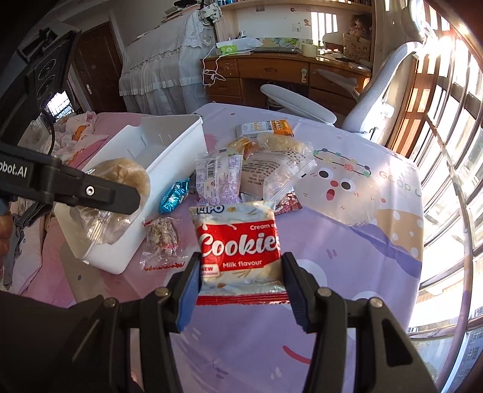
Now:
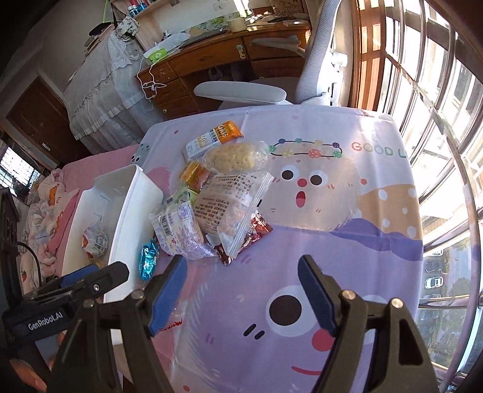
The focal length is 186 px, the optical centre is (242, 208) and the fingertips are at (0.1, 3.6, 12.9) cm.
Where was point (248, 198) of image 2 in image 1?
[296, 168]
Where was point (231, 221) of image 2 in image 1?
[278, 178]
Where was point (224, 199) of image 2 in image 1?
[276, 161]
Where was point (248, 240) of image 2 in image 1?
[280, 208]
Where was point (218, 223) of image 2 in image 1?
[266, 176]
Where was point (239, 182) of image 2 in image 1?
[292, 155]
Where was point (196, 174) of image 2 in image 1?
[246, 147]
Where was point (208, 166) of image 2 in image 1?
[260, 143]
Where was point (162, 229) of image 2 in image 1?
[206, 170]
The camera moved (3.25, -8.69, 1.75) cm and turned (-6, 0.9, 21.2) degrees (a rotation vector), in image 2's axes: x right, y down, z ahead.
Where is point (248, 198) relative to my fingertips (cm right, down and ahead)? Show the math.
Match in image 1: (296, 168)
Lens distortion: small
Without the rotation = (296, 168) rotated by (6, -0.9, -21.2) degrees = (272, 131)
Parallax in y = 131 − 198 = -67 px
Pixels from centre = 131 − 208 = -77 px
Depth = (focal length × move down − pixels from centre × move ahead) / parallax = (186 × (-8.69) − (-77) × 1.75) / (-67) = (-1616.34 − (-134.75)) / (-67) = -1481.59 / (-67) = 22.1 cm
Right of the camera = (x − centre x) × depth / focal length = (248 − 242) × 22.1 / 186 = 0.7 cm
Down from the camera = (y − centre y) × depth / focal length = (198 − 208) × 22.1 / 186 = -1.2 cm
Offset = (right, down, depth) − fingertips = (0.7, -1.2, 22.1) − (0.1, 3.6, 12.9) = (0.6, -4.8, 9.2) cm
Between the fingers? no
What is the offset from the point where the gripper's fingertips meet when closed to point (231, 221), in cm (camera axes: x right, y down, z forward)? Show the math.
Match in image 1: (278, 178)
Lens distortion: small
Without the rotation = (278, 178) rotated by (6, -0.9, -21.2) degrees = (259, 147)
Parallax in y = 147 − 221 = -74 px
Pixels from centre = 147 − 208 = -61 px
Depth = (focal length × move down − pixels from centre × move ahead) / parallax = (186 × (-8.69) − (-61) × 1.75) / (-74) = (-1616.34 − (-106.75)) / (-74) = -1509.59 / (-74) = 20.4 cm
Right of the camera = (x − centre x) × depth / focal length = (231 − 242) × 20.4 / 186 = -1.2 cm
Down from the camera = (y − centre y) × depth / focal length = (221 − 208) × 20.4 / 186 = 1.4 cm
Offset = (right, down, depth) − fingertips = (-1.2, 1.4, 20.4) − (0.1, 3.6, 12.9) = (-1.3, -2.2, 7.5) cm
Between the fingers? no
